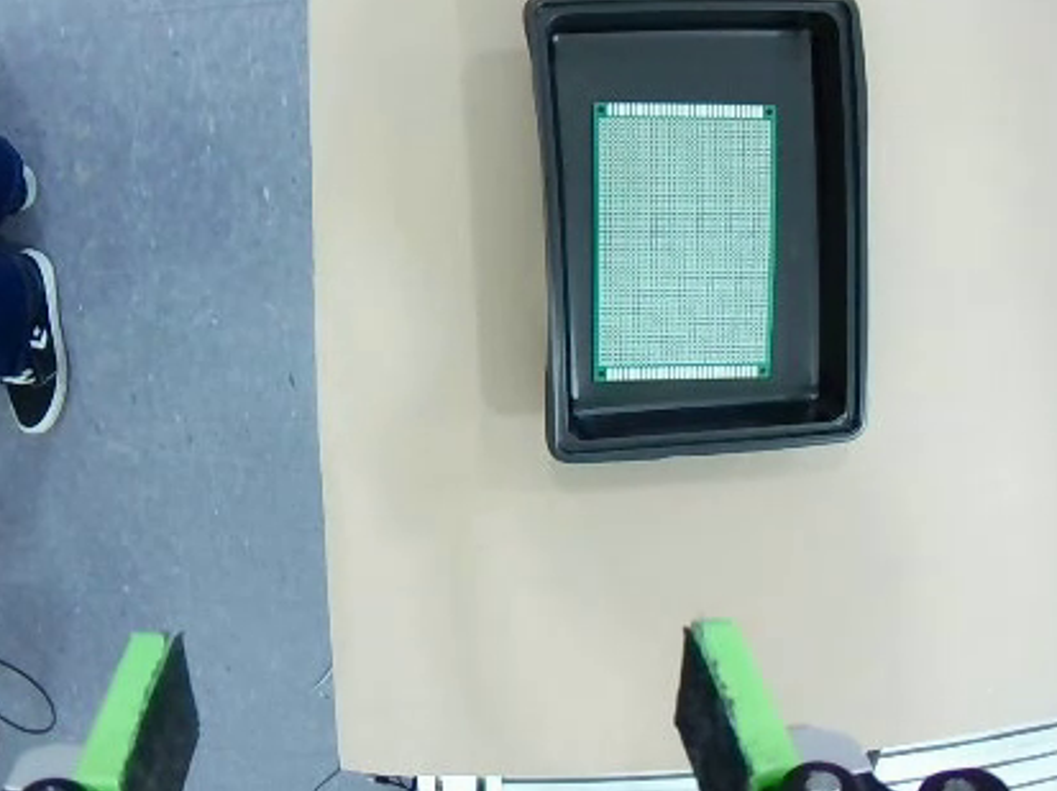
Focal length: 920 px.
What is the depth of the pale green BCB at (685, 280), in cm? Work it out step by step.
Real size ≈ 12.0 cm
Endpoints: (685, 103), (685, 380)
Size in the image = 380 − 103 = 277 px
Depth = focal length × real size / size in the image = 920 × 12.0 / 277 = 39.9 cm
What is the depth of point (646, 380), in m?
0.398
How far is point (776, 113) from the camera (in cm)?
36.8
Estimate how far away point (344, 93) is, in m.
0.378
